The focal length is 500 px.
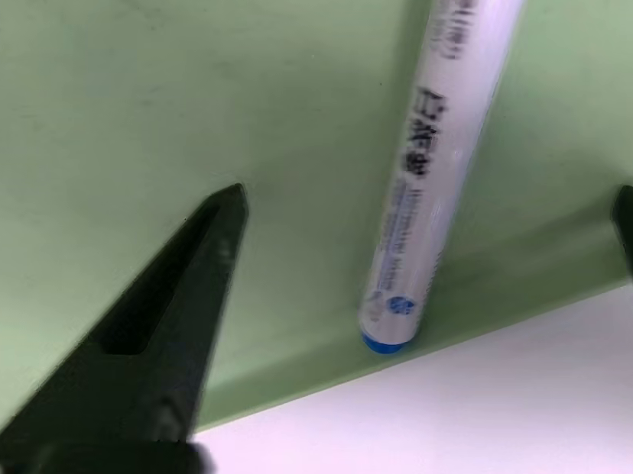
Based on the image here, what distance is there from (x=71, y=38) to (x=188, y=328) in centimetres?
6.7

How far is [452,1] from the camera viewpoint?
77 mm

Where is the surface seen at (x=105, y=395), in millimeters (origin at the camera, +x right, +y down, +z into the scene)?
(-28, 22, 72)

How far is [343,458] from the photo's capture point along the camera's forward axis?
21.0cm

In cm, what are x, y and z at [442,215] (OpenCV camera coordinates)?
(2.7, -0.5, 10.3)

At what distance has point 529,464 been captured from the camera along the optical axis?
19.2 cm

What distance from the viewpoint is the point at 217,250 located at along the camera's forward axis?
0.10 m

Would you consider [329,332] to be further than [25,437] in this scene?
Yes

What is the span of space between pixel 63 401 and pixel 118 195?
0.240 ft

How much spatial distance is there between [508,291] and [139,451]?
0.329 feet

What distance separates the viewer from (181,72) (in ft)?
0.36

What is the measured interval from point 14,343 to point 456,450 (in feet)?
0.55

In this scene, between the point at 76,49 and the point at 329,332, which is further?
the point at 329,332

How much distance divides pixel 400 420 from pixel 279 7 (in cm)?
14.9

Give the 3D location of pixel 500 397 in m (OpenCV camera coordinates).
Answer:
(0.064, 0.056, 0.167)

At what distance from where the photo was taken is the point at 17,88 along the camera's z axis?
12.0 cm

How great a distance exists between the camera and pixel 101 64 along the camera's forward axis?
0.368ft

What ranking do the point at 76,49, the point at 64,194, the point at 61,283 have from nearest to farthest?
the point at 76,49
the point at 64,194
the point at 61,283

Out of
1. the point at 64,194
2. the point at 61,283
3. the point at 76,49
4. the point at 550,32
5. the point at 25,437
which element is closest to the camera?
the point at 25,437

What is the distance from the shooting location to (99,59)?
0.365ft

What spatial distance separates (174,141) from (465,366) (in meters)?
0.11

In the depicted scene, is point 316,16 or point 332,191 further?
point 332,191

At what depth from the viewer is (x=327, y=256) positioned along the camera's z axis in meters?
0.14
